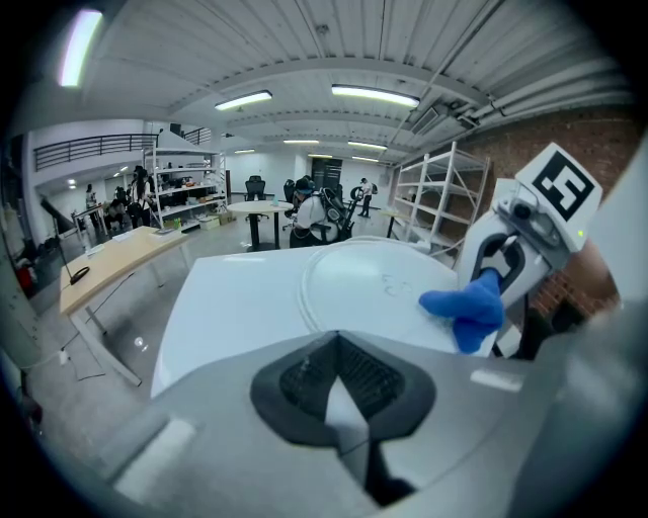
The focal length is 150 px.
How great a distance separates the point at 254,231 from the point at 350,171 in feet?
14.067

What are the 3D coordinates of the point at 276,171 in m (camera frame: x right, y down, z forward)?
(-1.892, -3.047, 4.898)

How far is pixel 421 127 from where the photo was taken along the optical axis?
2.148 metres

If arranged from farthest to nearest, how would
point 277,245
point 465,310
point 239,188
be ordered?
1. point 239,188
2. point 277,245
3. point 465,310

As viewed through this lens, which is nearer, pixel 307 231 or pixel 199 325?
pixel 199 325

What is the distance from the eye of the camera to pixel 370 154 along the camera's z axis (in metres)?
4.562

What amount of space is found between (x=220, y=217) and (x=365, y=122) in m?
4.083

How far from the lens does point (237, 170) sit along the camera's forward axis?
16.090 feet

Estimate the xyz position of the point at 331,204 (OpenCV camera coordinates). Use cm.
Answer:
(2.3, -57.2, 164.7)

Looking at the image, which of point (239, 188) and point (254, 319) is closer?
point (254, 319)

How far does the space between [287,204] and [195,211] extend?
9.472ft

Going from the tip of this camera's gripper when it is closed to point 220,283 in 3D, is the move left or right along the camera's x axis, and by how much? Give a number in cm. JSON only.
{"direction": "left", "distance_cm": 14.4}

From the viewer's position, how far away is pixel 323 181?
5.200 meters

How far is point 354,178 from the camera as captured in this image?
16.417 feet

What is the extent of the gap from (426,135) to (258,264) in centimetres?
408.9

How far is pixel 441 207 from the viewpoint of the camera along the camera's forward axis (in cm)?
164.7

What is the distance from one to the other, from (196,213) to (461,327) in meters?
4.777

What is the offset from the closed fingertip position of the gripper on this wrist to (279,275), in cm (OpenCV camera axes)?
(-7.4, -2.7, 8.5)

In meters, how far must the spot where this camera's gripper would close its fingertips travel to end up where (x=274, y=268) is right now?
0.133

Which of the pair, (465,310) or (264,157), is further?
(264,157)

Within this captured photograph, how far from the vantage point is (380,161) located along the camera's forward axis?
4642 mm

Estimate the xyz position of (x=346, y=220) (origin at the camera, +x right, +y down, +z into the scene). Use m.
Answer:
(0.199, -0.415, 1.718)

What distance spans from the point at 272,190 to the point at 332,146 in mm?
2663

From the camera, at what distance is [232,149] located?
4595 millimetres

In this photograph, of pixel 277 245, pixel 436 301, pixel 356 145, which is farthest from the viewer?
pixel 356 145

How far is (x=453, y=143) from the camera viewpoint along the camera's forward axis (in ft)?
4.230
